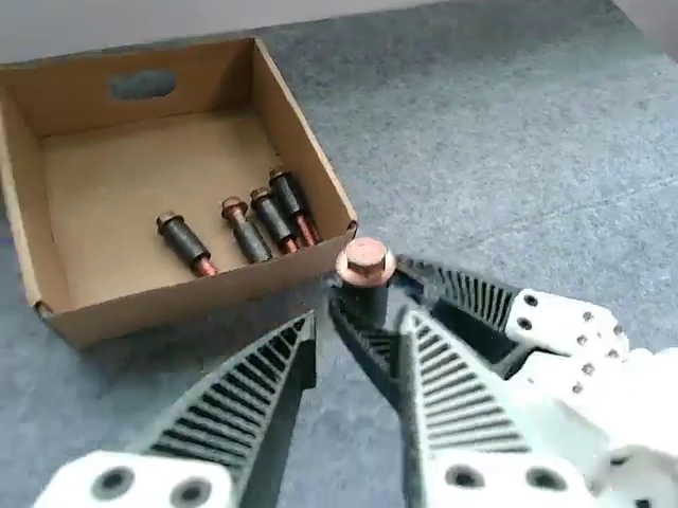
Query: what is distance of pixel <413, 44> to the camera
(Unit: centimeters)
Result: 45.5 centimeters
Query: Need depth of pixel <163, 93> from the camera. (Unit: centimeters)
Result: 37.7 centimeters
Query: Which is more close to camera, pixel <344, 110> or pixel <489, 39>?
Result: pixel <344, 110>
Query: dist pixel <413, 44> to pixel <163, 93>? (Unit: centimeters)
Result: 23.3 centimeters
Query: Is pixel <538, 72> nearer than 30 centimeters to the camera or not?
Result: nope
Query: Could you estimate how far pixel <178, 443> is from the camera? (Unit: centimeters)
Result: 8.2 centimeters
